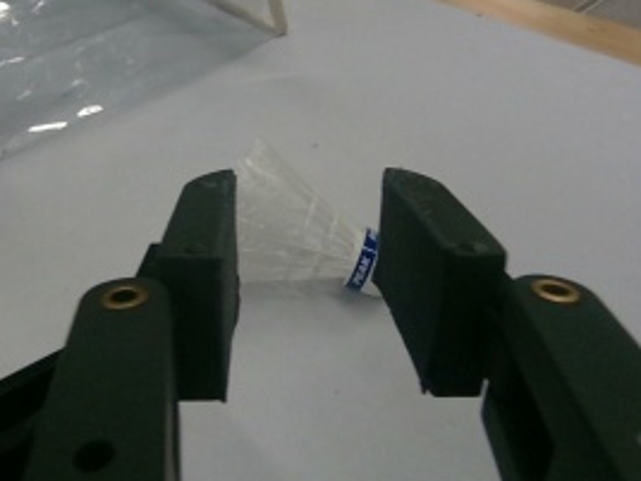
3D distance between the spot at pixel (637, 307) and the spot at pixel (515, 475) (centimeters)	18.5
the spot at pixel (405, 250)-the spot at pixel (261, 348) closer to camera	spot at pixel (405, 250)
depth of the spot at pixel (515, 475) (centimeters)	7.1
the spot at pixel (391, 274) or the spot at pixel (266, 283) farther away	spot at pixel (266, 283)
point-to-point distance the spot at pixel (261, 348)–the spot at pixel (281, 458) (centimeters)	4.3
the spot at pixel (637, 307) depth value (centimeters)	22.4
